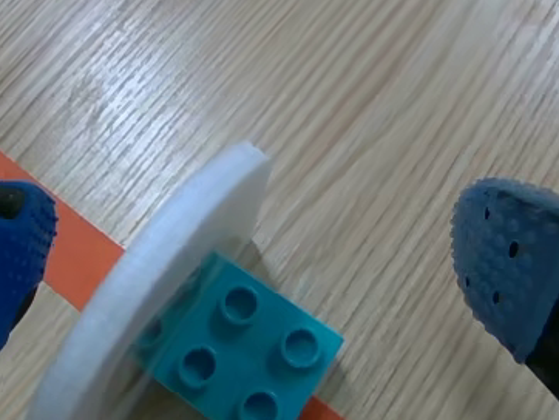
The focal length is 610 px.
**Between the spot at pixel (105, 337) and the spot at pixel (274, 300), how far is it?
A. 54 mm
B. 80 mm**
A

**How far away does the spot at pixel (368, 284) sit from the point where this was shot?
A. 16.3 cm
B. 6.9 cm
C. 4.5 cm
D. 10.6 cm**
A

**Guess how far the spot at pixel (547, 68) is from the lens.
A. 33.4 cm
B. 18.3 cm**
B

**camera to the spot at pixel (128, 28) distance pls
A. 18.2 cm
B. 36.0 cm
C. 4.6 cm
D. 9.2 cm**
A

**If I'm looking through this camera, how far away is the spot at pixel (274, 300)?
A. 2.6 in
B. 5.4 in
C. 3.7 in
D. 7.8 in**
B

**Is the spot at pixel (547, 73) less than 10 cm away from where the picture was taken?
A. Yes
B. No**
B

